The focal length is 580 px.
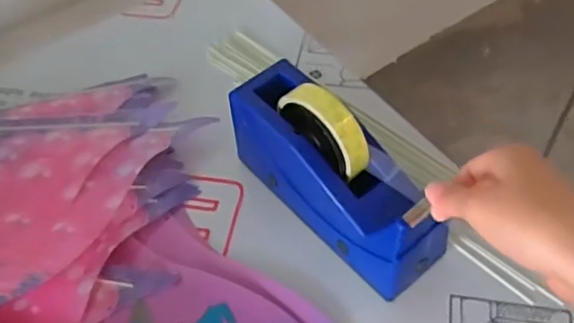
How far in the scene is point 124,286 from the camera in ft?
1.630

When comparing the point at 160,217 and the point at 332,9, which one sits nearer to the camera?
the point at 160,217

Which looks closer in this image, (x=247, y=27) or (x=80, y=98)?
(x=80, y=98)

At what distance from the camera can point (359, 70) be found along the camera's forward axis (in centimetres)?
138.4

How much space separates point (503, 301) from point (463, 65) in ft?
3.055

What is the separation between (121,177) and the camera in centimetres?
53.6

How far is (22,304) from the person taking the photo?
1.591 feet

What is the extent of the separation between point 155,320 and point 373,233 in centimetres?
19.4

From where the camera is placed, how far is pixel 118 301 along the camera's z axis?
49.2 cm

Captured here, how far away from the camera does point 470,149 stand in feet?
4.055

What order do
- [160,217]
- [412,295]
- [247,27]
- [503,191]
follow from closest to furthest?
[503,191]
[412,295]
[160,217]
[247,27]

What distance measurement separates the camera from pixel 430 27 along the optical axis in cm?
136.5

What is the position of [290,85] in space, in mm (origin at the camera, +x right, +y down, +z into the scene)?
(3, -65, 500)

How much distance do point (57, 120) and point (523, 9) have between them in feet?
3.919

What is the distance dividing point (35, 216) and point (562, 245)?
1.373 feet

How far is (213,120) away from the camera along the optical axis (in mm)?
582

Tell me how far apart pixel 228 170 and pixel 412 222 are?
24.2cm

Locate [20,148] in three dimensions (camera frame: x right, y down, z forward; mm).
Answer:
(-255, -13, 556)

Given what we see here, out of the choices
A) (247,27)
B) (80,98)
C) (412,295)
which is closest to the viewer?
(412,295)

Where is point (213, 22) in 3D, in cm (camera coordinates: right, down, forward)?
(-8.8, -16.6, 69.9)

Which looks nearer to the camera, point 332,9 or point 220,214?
point 220,214

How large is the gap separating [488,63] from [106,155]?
1012 millimetres

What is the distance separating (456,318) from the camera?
1.520ft
